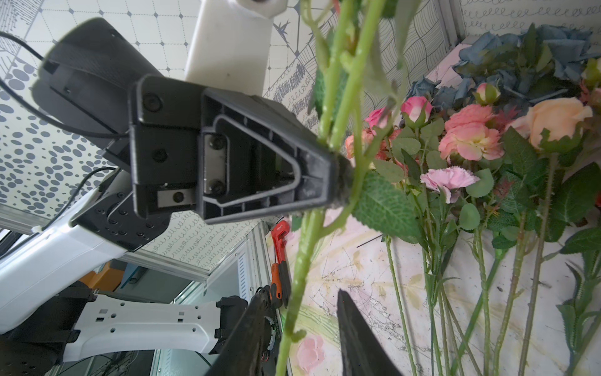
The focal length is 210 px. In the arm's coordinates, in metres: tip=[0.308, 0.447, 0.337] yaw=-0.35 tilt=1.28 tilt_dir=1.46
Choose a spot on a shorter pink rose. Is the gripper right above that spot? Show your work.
Shorter pink rose: at (470, 140)
Going straight down, the gripper lands at: (443, 360)
Offset right in the picture ~ 0.144 m
Offset up in the picture ~ 0.222 m
Picture right, in the arm's axes = (cos(yaw), sin(yaw)) = (cos(-0.35), sin(-0.35)) = (0.939, -0.343)
Picture up, in the arm's axes = (-sin(yaw), cos(yaw)) = (0.343, 0.939)
Move = offset right * picture right + offset up * picture up = 0.144 * (0.939, -0.343) + 0.222 * (0.343, 0.939) = (0.211, 0.159) m
Goal = tip + move = (0.308, 0.447) + (0.211, 0.159) = (0.519, 0.606) m
Distance to move = sqrt(0.211**2 + 0.159**2) = 0.264 m
Lined up (within 0.02 m)? 0.264 >= 0.02, so no
